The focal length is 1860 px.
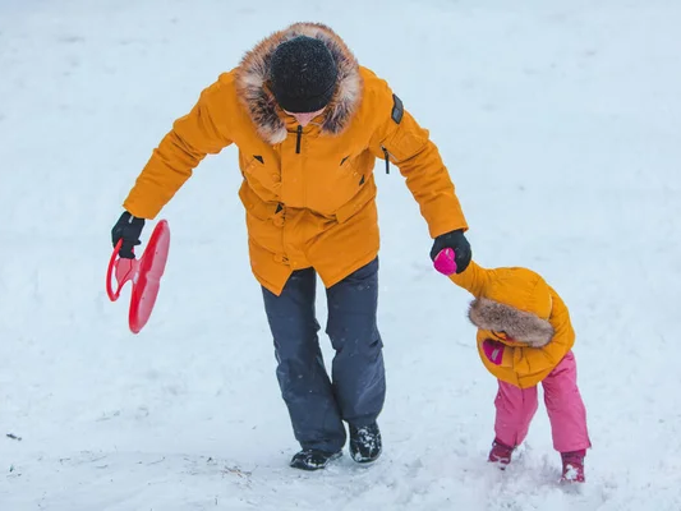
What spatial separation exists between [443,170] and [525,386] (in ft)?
3.41

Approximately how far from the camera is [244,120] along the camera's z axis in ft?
23.7

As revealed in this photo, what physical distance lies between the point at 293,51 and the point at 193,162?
1.49m

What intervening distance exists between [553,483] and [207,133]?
2240 mm

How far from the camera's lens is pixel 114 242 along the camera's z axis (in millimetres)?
8009

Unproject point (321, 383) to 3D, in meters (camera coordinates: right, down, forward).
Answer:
(-0.09, 0.59, 8.56)

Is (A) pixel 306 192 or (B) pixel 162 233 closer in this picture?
(A) pixel 306 192

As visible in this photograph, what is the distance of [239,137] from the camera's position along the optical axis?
24.0ft

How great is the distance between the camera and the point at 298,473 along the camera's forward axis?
8.62 metres

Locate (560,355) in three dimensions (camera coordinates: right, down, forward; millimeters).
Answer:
(923, 421, 7807)

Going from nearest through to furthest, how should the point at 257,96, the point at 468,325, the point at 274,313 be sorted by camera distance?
1. the point at 257,96
2. the point at 274,313
3. the point at 468,325

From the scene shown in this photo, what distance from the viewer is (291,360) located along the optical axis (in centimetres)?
844

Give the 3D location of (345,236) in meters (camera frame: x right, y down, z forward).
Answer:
(0.02, -0.08, 8.05)

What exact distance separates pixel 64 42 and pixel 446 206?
10.3 meters

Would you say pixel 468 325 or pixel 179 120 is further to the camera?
pixel 468 325

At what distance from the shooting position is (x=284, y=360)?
849 centimetres

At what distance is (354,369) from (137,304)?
113 centimetres

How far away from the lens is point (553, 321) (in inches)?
306

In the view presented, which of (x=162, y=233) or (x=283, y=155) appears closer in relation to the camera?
(x=283, y=155)

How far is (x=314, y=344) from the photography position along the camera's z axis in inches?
337

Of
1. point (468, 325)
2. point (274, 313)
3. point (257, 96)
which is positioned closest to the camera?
point (257, 96)

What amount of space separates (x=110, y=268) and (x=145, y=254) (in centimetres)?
77

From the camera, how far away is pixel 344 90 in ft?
22.8
